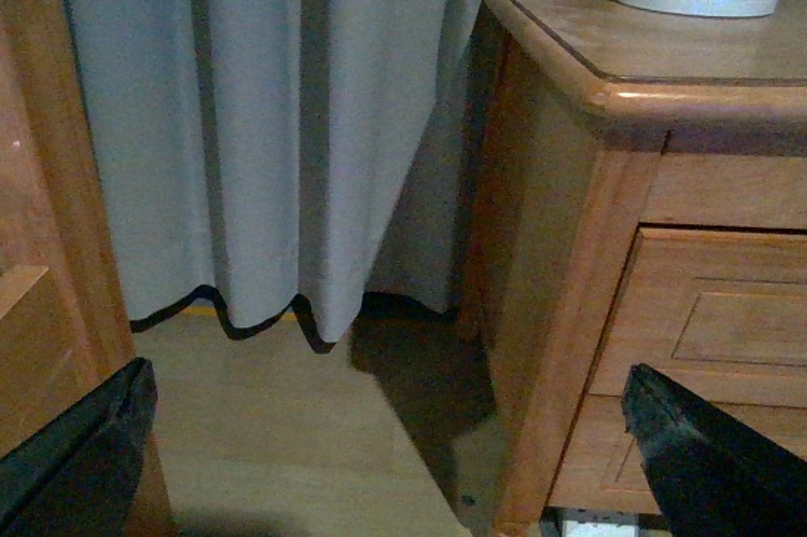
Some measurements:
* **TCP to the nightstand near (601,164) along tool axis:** 10.2 inches
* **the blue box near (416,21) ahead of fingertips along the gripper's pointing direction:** no blue box visible
